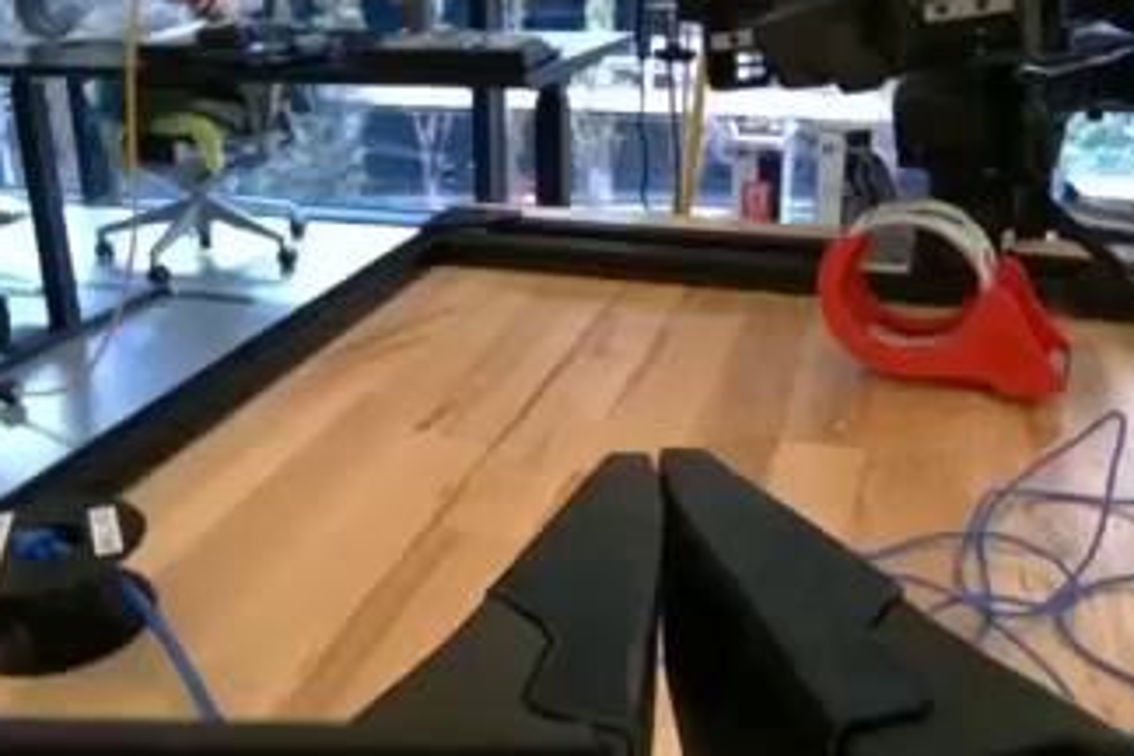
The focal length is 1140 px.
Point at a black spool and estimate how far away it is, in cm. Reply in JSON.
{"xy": [50, 624], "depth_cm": 37.9}
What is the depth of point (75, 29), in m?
2.44
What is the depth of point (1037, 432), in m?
0.48
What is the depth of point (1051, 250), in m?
0.68
